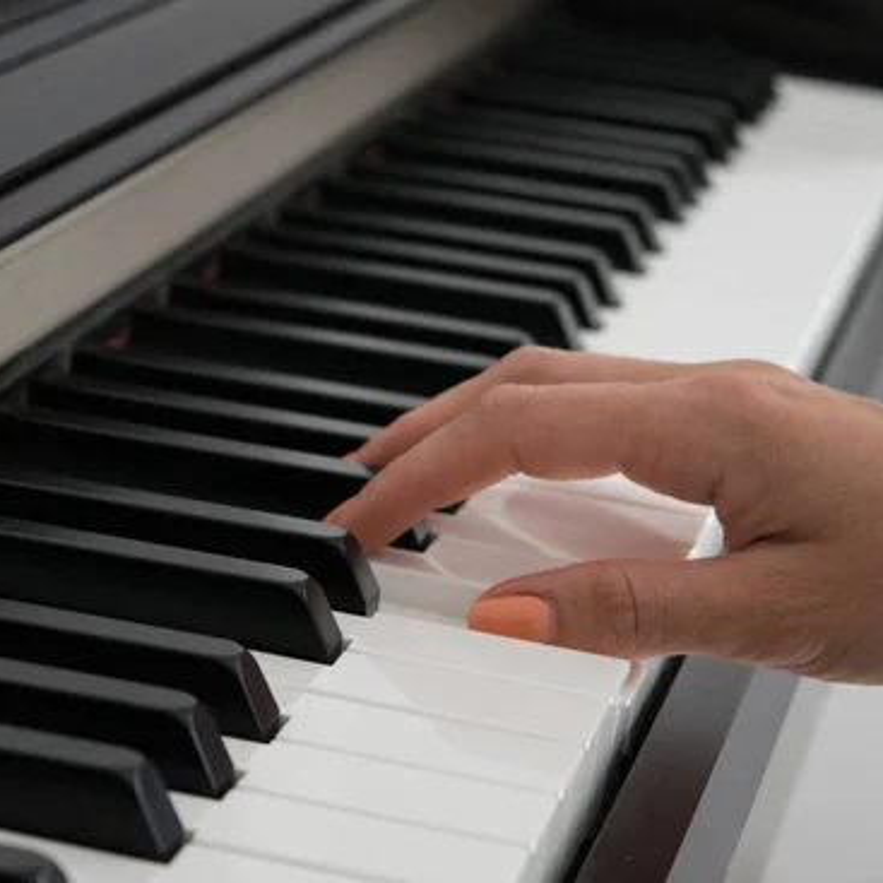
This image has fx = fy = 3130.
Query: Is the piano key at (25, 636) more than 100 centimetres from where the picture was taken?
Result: nope
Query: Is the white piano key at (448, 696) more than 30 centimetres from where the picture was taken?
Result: yep
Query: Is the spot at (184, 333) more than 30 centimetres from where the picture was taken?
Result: yep
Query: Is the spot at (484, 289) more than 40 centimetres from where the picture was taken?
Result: yep
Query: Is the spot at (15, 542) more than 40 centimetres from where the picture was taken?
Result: yep
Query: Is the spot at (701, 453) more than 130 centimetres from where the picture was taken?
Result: nope
